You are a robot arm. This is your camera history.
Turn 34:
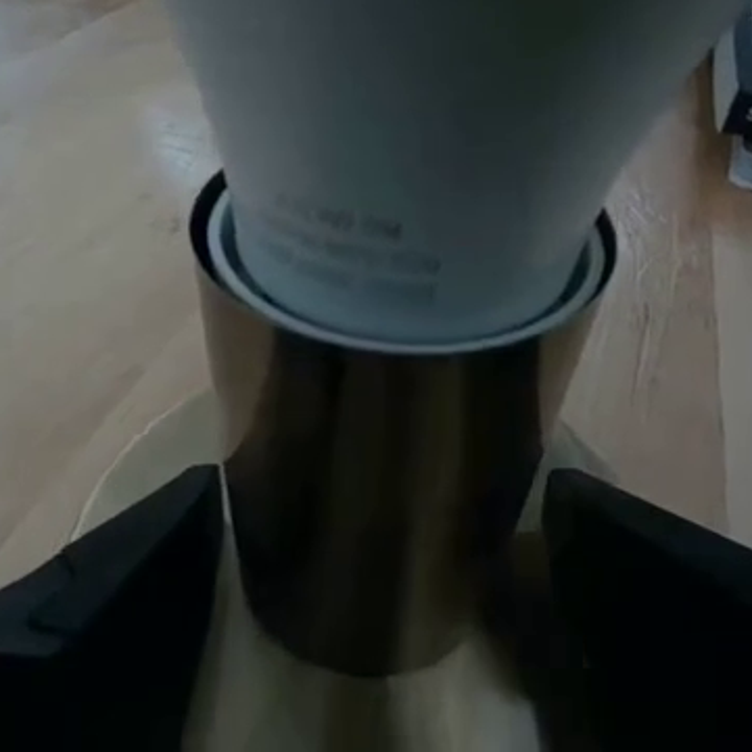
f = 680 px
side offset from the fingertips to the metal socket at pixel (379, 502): left by 0.1 in
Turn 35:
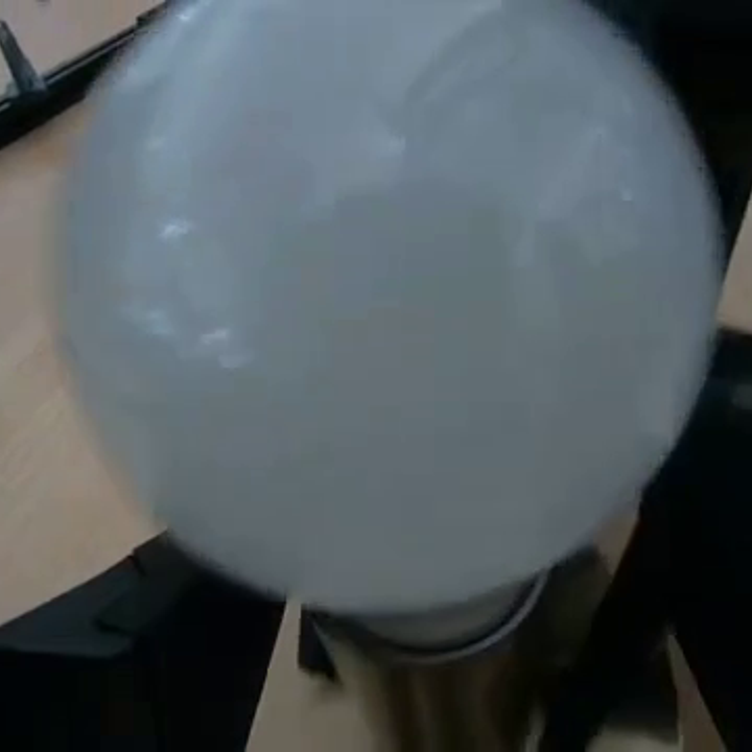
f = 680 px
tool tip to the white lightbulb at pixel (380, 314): 2.3 in
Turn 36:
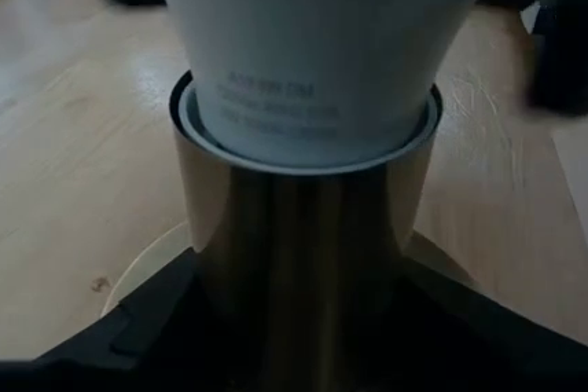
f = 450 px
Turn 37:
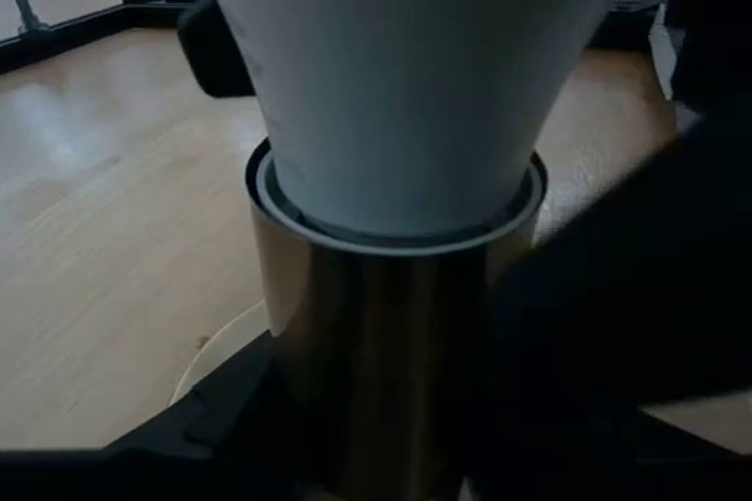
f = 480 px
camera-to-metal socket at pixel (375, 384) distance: 2.9 in
